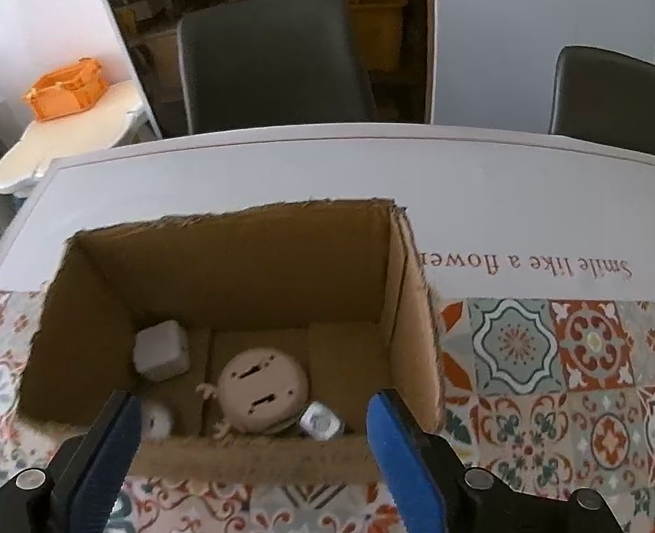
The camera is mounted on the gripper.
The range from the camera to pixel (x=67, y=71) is 1246 millimeters.
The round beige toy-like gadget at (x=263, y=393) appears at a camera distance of 301 millimeters.
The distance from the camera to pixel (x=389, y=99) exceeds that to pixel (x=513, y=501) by 1137 millimeters.
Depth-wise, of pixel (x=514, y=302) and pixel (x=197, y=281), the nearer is pixel (x=197, y=281).
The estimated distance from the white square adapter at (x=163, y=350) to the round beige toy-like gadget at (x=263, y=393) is 96 millimeters.
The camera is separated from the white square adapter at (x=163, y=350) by 323 millimeters.
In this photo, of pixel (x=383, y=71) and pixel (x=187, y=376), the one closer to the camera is pixel (x=187, y=376).
